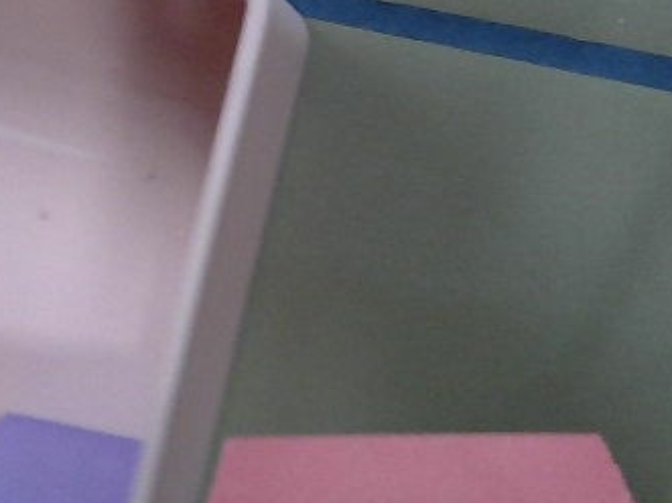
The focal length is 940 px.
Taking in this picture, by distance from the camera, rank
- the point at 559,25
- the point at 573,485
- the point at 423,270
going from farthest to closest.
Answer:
the point at 423,270
the point at 559,25
the point at 573,485

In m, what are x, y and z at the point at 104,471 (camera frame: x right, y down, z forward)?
(-0.072, 0.068, 0.297)

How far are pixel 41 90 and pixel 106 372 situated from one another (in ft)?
0.315

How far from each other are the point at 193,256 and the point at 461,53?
124mm

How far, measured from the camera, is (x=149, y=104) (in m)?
0.298

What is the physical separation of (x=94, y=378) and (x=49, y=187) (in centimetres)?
6.6

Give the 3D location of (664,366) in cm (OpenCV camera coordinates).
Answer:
(10.0, 3.5, 29.0)

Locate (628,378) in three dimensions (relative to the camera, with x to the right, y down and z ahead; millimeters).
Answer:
(90, 39, 293)

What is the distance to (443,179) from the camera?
0.290m

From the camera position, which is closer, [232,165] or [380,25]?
[232,165]

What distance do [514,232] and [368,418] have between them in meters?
0.077

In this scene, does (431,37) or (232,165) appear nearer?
(232,165)

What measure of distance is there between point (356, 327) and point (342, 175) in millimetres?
49

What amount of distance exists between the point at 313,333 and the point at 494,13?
0.116 meters

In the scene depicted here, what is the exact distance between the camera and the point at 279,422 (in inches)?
12.31

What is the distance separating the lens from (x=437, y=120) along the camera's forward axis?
287mm

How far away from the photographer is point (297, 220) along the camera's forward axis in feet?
0.982

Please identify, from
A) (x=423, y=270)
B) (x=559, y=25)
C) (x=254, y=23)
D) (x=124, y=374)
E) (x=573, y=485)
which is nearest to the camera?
(x=573, y=485)

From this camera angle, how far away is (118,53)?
11.67 inches

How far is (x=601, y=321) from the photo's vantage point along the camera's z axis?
0.291 metres

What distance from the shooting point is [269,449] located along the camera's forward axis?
0.154 m

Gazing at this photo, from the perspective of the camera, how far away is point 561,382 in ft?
0.972

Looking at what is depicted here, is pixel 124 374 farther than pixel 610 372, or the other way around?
pixel 124 374
